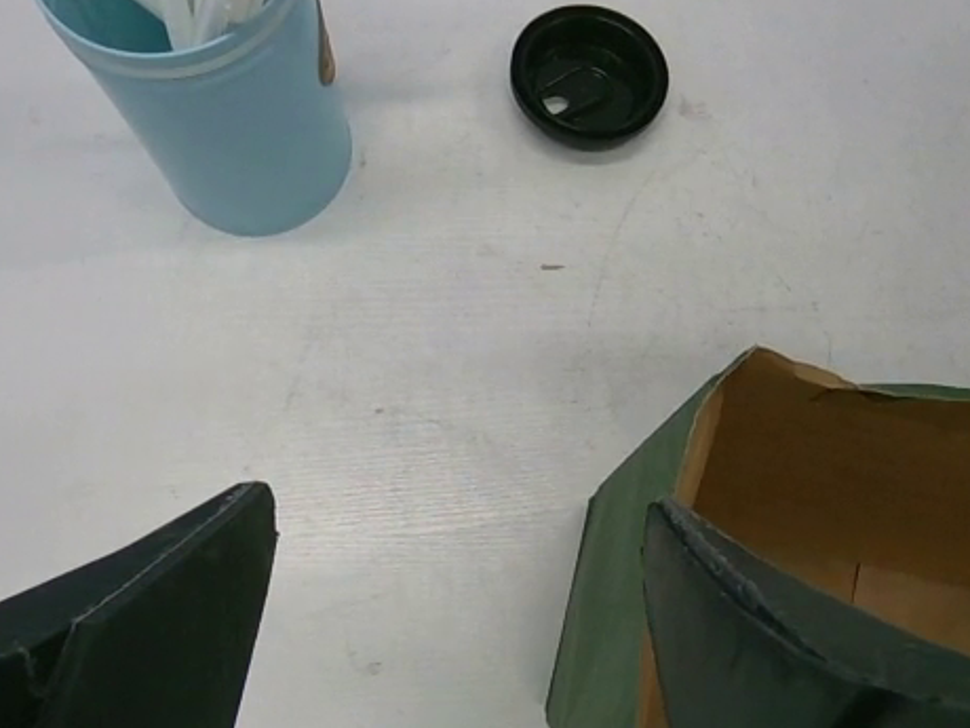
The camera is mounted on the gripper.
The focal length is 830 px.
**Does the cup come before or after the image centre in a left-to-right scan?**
Before.

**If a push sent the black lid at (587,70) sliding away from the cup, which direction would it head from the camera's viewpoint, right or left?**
Right.

